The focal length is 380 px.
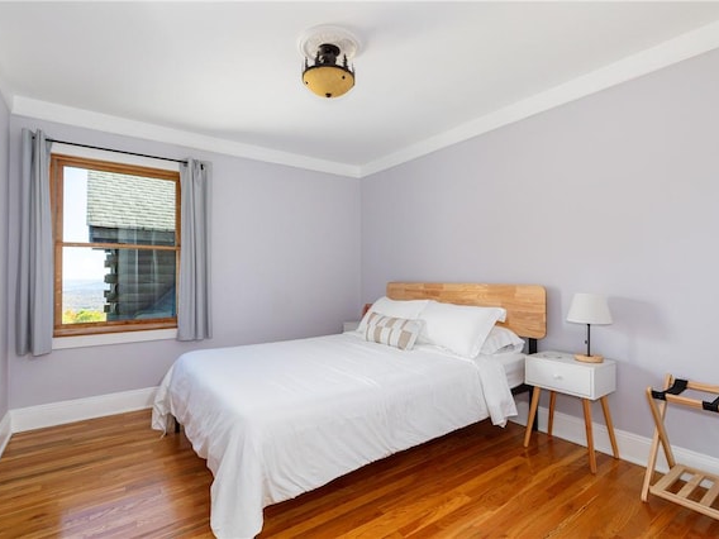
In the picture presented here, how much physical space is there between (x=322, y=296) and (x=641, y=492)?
3300mm

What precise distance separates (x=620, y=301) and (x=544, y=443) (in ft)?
3.64

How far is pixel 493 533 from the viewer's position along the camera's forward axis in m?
1.75

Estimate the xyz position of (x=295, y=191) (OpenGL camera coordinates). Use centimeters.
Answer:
(-72, 88, -436)

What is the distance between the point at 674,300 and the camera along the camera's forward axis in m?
2.24

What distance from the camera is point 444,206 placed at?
145 inches

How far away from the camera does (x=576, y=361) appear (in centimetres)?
244

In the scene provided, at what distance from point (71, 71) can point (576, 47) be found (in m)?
3.22

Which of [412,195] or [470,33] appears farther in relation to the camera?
[412,195]

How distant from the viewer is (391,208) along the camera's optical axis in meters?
4.35

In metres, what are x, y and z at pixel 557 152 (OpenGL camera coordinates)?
(1.46, 0.86, -2.80)

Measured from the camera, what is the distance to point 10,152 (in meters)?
2.92

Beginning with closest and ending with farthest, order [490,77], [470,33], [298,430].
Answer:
[298,430], [470,33], [490,77]

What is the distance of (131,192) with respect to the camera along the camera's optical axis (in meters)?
3.53

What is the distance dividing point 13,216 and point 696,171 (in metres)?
4.58

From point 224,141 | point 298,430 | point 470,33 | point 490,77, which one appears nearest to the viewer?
point 298,430

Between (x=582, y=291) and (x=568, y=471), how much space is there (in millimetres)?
1158

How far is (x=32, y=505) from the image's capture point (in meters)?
2.01

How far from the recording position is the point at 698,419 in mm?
2144

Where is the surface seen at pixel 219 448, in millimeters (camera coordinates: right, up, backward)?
(-642, -823, -1779)

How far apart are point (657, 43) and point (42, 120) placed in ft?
14.3

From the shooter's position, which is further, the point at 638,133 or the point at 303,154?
the point at 303,154

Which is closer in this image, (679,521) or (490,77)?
(679,521)
